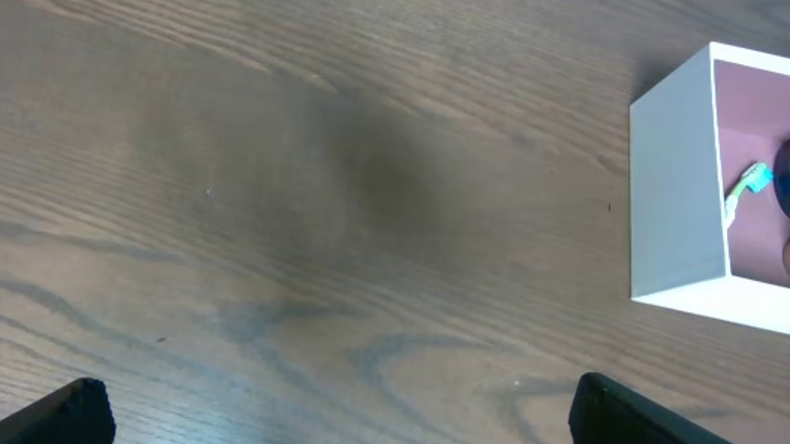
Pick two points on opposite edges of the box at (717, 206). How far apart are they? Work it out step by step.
Physical span ≈ 21.3 cm
Opposite edges: (717, 44), (717, 317)
Span in pixels = 317 − 44 = 273 px
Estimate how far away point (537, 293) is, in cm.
39.0
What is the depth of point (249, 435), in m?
0.34
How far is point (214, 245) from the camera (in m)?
0.37
